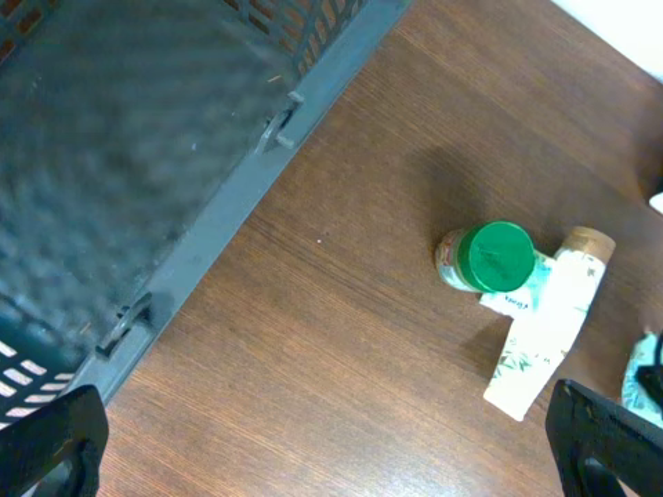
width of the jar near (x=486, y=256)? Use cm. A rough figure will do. approx. 6 centimetres
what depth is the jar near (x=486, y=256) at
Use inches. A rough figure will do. approx. 16 inches
